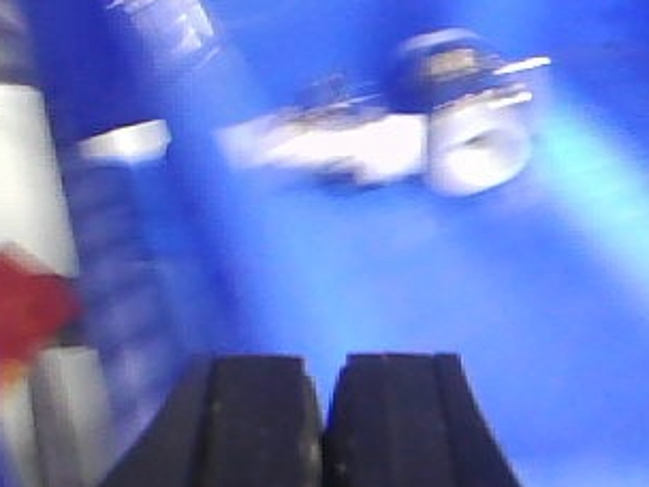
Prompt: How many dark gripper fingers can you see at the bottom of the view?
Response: Two

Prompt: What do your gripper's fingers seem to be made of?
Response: Dark rubber or plastic

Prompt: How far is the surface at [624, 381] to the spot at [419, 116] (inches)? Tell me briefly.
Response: Looks like 6.7 in.

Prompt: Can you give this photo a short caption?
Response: A blurry view past two dark gripper fingers shows white and metallic objects on a bright blue surface.

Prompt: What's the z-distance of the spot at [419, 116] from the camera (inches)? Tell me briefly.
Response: The camera is 21.2 in from the spot at [419, 116].

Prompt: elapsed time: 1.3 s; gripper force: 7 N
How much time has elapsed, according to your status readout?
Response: 1.3 s

